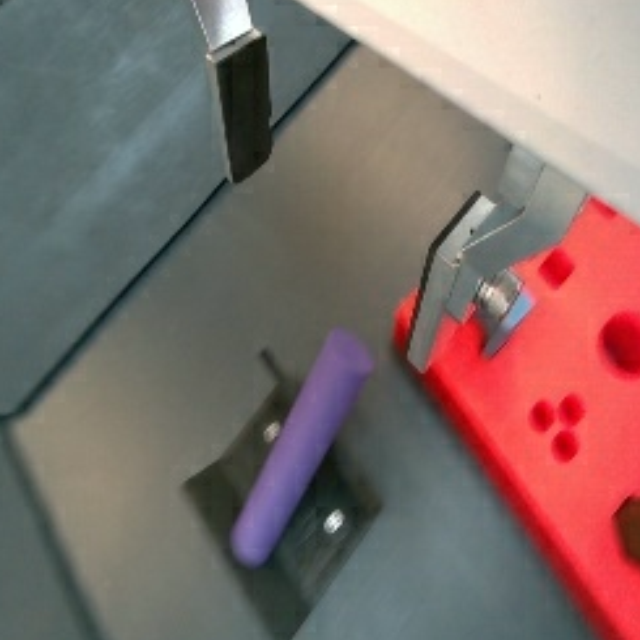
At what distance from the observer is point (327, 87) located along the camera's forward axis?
0.454 metres

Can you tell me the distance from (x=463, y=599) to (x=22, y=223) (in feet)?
1.479

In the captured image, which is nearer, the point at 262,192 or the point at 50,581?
the point at 50,581

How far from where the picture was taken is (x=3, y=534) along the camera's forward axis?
339mm

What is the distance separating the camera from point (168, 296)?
40.9 cm

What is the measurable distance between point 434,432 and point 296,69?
317 mm

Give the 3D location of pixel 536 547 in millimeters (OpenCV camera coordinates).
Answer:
(165, 130, 313)

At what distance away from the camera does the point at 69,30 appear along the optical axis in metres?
0.359

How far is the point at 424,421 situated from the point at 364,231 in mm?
148

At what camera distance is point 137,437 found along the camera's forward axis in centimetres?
37.4

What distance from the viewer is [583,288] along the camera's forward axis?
31.3 centimetres

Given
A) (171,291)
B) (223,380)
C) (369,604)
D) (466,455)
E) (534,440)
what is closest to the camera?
(534,440)

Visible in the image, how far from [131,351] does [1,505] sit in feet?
0.481

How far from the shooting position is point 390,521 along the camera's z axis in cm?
33.2

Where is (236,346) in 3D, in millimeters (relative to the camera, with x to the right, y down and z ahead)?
(-80, 19, 387)

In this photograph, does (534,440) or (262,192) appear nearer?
(534,440)

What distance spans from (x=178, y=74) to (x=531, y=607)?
0.464m

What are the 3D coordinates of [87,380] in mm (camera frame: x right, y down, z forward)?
(-230, 45, 395)

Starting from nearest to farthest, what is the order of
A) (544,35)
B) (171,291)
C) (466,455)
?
(544,35), (466,455), (171,291)

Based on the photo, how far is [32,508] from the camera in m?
0.361

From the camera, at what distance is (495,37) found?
0.226 feet

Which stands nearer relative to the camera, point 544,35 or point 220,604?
point 544,35

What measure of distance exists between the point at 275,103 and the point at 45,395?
0.327m
